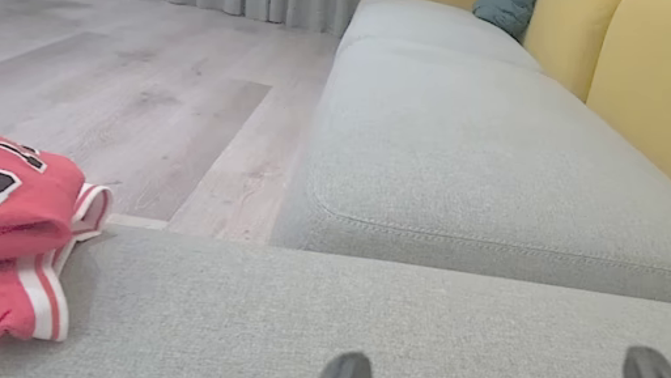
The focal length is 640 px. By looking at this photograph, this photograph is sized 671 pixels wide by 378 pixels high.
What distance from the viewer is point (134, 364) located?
32.2 cm

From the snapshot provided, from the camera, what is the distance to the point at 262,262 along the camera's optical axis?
455mm

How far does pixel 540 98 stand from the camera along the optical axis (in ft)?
3.990

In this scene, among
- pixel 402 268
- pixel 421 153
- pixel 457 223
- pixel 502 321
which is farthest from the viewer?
pixel 421 153

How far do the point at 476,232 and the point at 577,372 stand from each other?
304 mm

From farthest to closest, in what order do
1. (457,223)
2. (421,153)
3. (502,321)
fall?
(421,153), (457,223), (502,321)

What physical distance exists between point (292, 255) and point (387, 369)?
16.4 centimetres

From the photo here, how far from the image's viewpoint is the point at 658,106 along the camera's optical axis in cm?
115.3

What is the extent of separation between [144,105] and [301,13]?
6.402 feet

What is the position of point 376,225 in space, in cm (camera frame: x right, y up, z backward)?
(3.9, -3.5, -63.7)

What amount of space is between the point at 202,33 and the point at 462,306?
291.0 centimetres

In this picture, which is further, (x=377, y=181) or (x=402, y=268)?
(x=377, y=181)

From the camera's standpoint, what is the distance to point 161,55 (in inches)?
103.70

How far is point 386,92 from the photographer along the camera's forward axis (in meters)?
1.040

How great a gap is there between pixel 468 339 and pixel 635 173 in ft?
2.053

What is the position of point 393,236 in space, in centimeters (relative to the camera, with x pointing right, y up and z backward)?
(5.5, -4.5, -63.2)

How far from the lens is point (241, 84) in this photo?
8.029 feet

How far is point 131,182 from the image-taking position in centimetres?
150.5

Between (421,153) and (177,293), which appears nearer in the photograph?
(177,293)

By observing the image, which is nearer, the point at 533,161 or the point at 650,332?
the point at 650,332

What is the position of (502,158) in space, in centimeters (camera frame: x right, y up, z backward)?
(20.1, 3.9, -77.5)

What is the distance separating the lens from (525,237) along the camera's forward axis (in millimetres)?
638

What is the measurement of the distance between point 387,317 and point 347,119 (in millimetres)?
546
